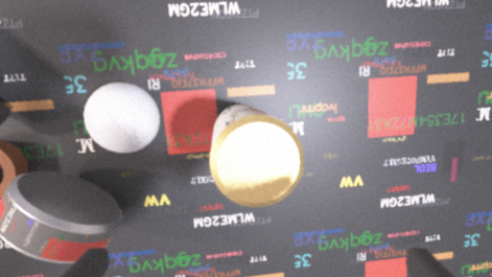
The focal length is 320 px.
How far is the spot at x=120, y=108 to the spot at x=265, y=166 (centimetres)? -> 12.8
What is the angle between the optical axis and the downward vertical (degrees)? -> 10
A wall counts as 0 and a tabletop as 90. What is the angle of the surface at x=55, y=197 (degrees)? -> 0
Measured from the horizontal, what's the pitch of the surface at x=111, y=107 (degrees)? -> 22
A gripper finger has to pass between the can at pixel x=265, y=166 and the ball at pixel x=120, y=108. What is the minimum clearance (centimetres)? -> 4.6
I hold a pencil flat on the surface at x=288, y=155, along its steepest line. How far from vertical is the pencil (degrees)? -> 90
